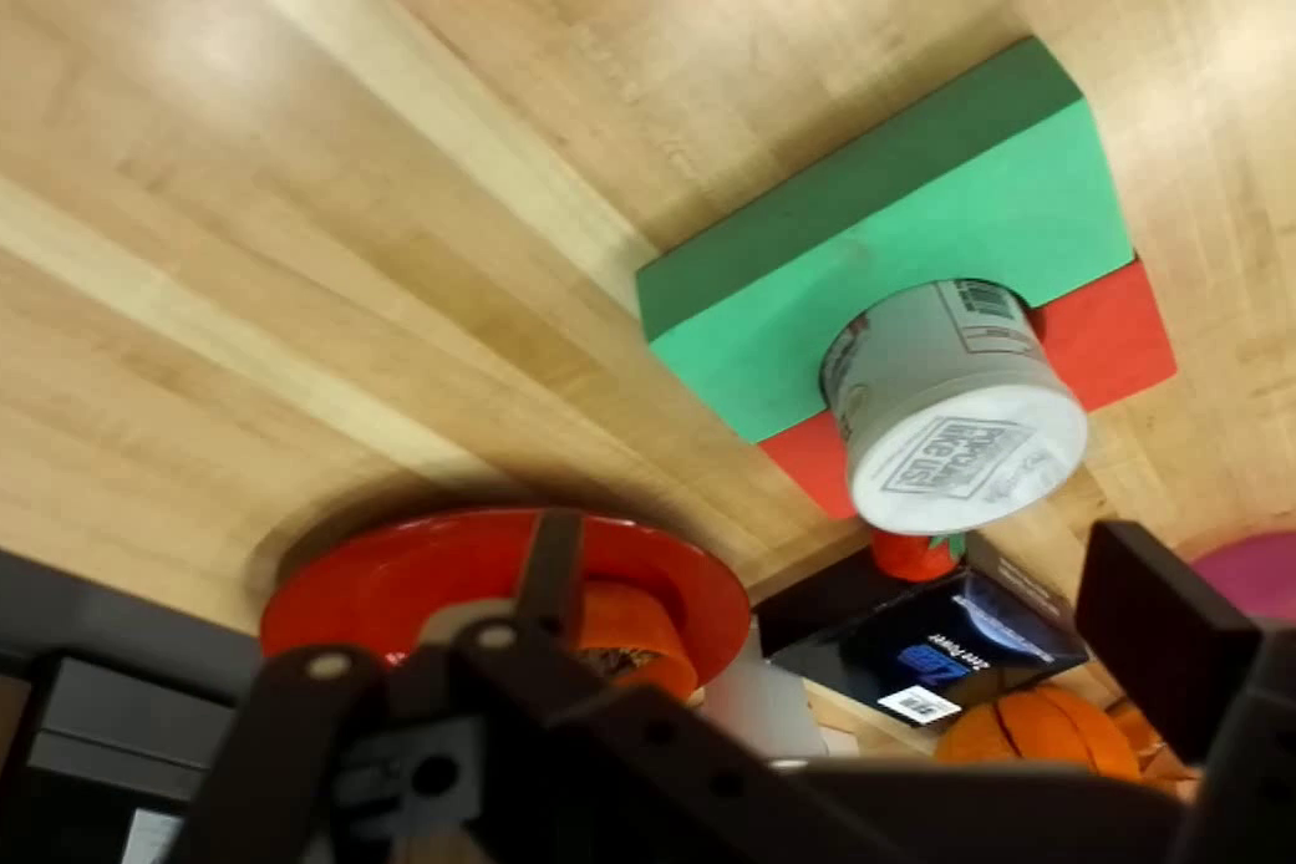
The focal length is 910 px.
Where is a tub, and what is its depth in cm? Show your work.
Pixel: (966, 460)
Edge pixels: (847, 468), (1049, 359)
Size in pixels = √((1049 - 847)² + (468 - 359)²) = 230 px
Actual size ≈ 7.2 cm
Distance from the camera = focal length · actual size / size in pixels = 910 · 7.2 / 230 = 28.5 cm
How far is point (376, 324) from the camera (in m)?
0.340
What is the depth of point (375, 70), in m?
0.265
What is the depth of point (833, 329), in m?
0.316
